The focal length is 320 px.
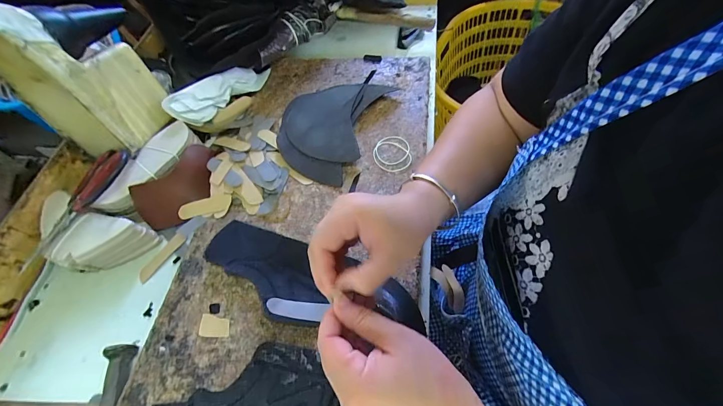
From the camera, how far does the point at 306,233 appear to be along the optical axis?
1.331 ft

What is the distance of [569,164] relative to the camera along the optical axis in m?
0.207

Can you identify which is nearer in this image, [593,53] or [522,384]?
[593,53]

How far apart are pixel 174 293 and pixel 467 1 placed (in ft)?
3.750

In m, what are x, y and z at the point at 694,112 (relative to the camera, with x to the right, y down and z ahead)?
(0.157, -0.043, 0.152)

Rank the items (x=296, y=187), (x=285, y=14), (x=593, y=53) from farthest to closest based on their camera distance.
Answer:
1. (x=285, y=14)
2. (x=296, y=187)
3. (x=593, y=53)

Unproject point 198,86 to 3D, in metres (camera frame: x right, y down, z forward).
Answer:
(-0.250, -0.178, 0.491)

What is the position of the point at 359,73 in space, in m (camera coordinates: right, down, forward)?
(-0.003, -0.222, 0.552)

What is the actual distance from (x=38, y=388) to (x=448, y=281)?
50.3cm

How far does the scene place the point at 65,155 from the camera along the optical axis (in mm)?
474

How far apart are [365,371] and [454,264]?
27.8 centimetres

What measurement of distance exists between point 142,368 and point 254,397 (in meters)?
0.134

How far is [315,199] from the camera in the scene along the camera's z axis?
432 mm

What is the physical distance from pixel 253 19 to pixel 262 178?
0.256 m

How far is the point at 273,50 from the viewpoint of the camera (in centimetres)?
56.6

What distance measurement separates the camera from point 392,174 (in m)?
0.439

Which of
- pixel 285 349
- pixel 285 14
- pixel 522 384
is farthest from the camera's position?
pixel 285 14

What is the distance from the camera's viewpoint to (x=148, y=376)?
339 mm

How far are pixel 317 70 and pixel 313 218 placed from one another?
0.970 feet

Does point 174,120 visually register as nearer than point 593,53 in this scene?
No

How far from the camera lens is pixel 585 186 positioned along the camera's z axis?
19.4 centimetres

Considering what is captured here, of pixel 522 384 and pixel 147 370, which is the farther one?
pixel 147 370

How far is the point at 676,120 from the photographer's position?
0.158 metres
